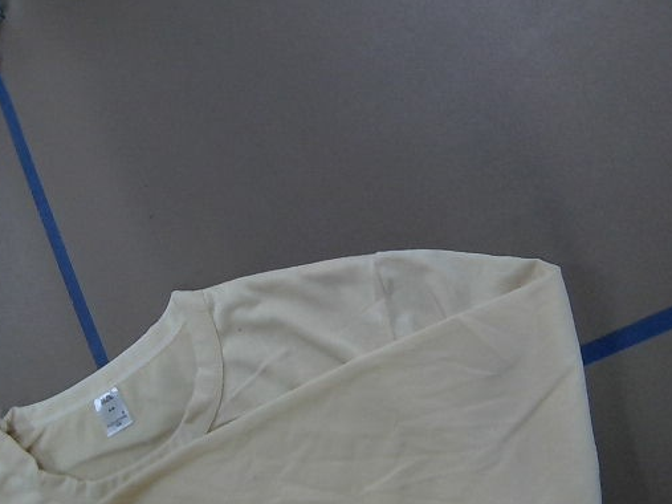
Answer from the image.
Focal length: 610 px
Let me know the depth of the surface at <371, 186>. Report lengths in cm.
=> 35.2 cm
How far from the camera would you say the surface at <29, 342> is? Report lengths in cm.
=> 42.2 cm
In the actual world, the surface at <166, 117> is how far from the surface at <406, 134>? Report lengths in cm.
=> 16.0 cm
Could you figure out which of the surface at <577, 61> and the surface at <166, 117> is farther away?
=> the surface at <166, 117>
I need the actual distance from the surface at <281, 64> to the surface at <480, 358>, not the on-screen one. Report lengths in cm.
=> 21.1 cm
